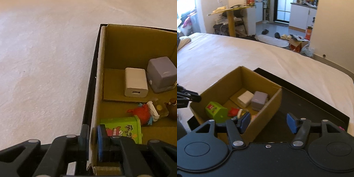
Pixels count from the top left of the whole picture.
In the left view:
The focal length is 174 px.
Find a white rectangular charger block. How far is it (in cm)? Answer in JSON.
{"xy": [135, 82], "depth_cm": 27.8}
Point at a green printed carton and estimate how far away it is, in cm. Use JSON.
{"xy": [122, 129], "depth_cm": 19.1}
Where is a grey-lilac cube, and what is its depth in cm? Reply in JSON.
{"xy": [162, 73], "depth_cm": 26.0}
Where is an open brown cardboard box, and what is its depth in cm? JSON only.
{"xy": [145, 41], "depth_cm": 26.4}
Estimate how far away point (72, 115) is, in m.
0.285
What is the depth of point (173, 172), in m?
0.060
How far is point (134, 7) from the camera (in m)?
0.451
